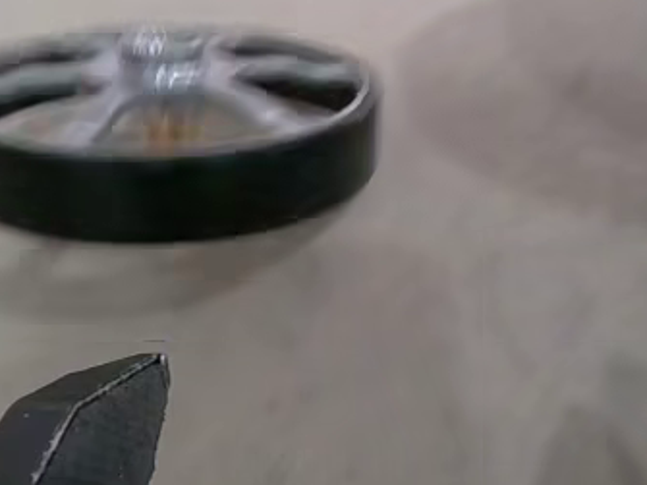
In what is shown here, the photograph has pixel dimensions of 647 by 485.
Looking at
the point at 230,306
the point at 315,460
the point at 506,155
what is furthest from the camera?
the point at 506,155

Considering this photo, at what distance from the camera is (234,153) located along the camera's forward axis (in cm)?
12.6

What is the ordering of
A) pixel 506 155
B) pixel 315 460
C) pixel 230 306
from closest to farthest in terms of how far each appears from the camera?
pixel 315 460
pixel 230 306
pixel 506 155

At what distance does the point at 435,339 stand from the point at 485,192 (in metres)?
0.046

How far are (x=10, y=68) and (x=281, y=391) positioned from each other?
0.280ft

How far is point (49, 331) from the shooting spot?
14.2 centimetres

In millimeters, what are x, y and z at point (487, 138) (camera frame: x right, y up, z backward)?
(39, 24, -185)

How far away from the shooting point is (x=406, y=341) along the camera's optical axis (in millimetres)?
136

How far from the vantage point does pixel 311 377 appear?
131mm

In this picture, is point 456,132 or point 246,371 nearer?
point 246,371

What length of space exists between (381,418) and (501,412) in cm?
1.9

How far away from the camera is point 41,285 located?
0.152 m

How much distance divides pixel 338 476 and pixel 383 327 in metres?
0.032

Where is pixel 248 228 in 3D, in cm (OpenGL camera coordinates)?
(-1.2, 0.2, -13.1)

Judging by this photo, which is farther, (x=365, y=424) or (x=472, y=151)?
(x=472, y=151)

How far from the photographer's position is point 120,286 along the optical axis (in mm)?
150

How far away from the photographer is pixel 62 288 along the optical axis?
0.495 ft

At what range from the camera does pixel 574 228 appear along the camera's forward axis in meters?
0.157

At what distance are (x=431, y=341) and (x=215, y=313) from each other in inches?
1.58

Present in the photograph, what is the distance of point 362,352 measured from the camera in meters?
0.134

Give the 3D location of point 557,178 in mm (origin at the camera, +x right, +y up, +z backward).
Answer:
(52, 14, -171)

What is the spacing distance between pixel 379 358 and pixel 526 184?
61 mm
